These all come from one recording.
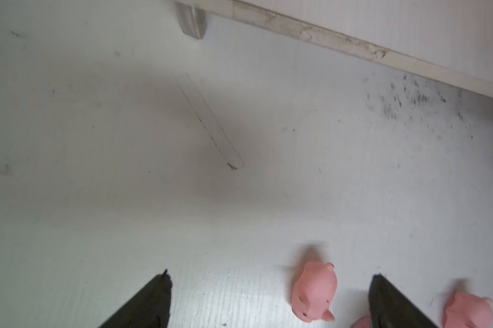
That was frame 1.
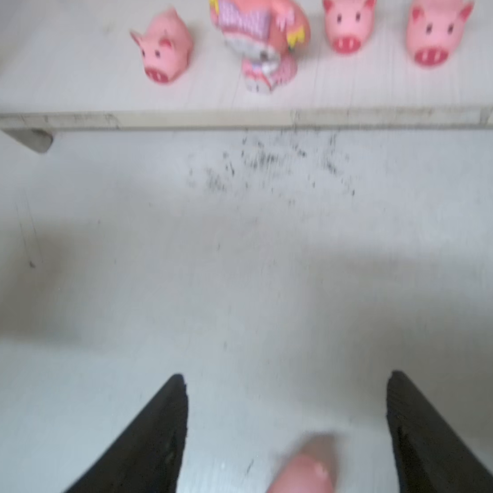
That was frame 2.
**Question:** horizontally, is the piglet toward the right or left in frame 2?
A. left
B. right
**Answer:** A. left

